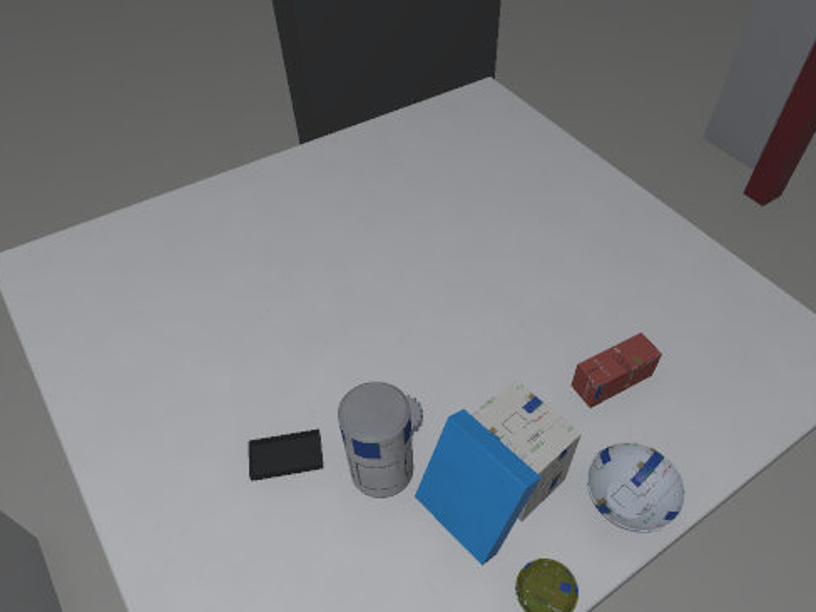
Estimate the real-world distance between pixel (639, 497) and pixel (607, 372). Roughly 14.0 centimeters
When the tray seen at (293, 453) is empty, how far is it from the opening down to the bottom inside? Roughly 1.0 centimeters
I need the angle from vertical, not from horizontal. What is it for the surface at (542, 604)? Roughly 89°
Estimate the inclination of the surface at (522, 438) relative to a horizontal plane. Roughly 0°
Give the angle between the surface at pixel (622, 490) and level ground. Roughly 0°
